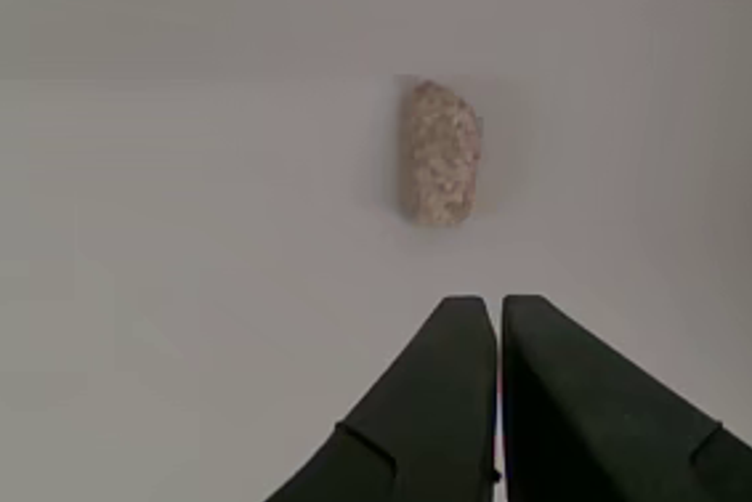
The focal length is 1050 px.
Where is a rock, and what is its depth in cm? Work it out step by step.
Position in the image: (437, 155)
Edges: (439, 83), (439, 227)
Apparent span = 227 - 83 = 144 px
True span ≈ 6.1 cm
Distance from the camera = focal length * true span / apparent span = 1050 * 6.1 / 144 = 44.5 cm
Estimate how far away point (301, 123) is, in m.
0.449
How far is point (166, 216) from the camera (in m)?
0.433
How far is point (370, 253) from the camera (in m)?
0.434
